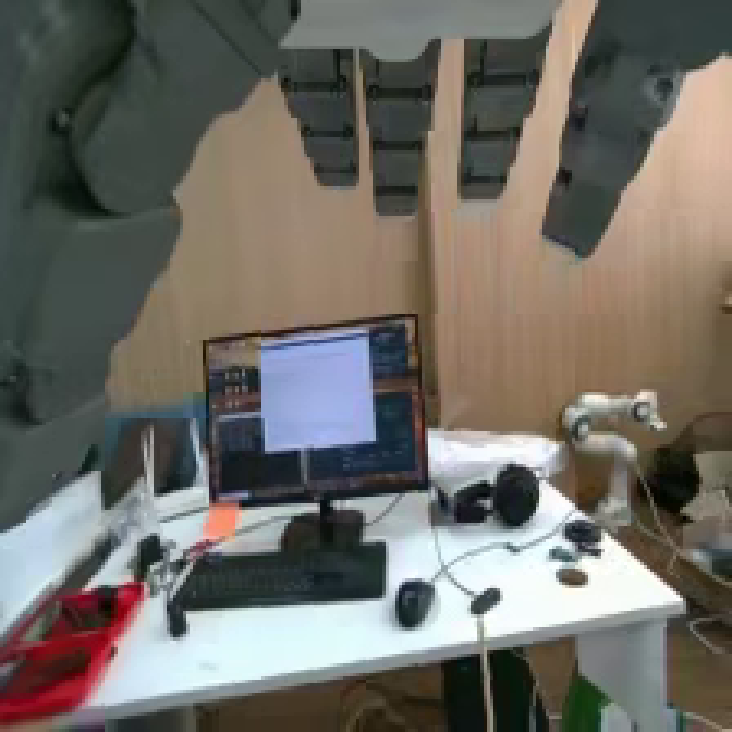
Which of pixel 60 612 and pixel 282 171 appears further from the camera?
pixel 282 171

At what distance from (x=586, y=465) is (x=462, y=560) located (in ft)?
6.87

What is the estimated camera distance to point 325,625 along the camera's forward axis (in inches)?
32.26

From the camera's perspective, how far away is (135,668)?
30.31 inches

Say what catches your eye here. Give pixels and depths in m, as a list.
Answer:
- lit monitor (321, 400): 1.096 m
- pale wood-panelled wall (263, 279): 2.653 m
- white desk (390, 655): 0.736 m

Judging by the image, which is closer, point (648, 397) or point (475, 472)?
point (475, 472)

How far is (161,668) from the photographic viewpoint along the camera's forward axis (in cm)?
76.3

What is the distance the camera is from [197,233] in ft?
8.55

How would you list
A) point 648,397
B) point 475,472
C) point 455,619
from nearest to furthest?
point 455,619 < point 475,472 < point 648,397

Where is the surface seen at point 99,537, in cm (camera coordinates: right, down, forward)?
(-77.7, 37.4, 127.2)

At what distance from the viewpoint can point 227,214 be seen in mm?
2616

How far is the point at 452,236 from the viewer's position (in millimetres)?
2555

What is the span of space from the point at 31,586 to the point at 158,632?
40.5cm

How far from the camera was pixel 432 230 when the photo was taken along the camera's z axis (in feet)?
8.38

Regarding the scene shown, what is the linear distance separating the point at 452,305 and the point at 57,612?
2101 mm

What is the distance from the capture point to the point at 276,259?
265.3cm

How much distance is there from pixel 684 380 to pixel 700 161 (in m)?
1.02

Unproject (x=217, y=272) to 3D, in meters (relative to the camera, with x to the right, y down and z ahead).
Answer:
(-0.902, -0.406, 2.627)
